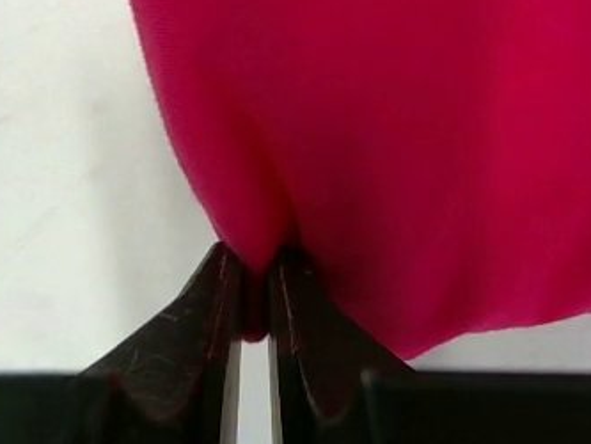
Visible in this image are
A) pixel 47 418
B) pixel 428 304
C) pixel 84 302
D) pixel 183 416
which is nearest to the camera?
pixel 47 418

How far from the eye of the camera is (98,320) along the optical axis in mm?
192

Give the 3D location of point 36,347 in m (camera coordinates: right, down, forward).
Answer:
(-0.074, 0.036, 0.199)

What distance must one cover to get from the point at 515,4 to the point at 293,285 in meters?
0.07

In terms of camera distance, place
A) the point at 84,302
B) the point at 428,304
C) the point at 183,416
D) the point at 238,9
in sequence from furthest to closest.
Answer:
the point at 84,302 → the point at 428,304 → the point at 238,9 → the point at 183,416

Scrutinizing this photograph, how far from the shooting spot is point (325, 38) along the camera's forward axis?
140mm

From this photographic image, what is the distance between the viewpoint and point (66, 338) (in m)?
0.20

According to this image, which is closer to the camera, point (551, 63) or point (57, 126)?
point (551, 63)

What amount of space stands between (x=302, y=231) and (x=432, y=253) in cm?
2.9

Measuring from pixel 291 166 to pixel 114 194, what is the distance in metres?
0.05

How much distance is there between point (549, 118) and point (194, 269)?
0.09m

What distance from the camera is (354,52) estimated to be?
0.464 ft

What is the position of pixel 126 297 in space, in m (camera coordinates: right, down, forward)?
(-0.045, 0.020, 0.188)

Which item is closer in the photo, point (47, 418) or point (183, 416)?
point (47, 418)

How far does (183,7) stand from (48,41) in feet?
0.15

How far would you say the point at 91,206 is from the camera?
17.8 centimetres

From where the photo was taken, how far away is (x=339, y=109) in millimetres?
144

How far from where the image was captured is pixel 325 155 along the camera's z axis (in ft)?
0.48

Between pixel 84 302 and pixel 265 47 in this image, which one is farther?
pixel 84 302

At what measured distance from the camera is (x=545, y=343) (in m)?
0.18

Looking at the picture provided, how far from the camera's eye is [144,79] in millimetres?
162

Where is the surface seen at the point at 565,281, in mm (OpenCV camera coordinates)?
(60, 13, 160)

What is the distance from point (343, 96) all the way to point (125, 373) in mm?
83
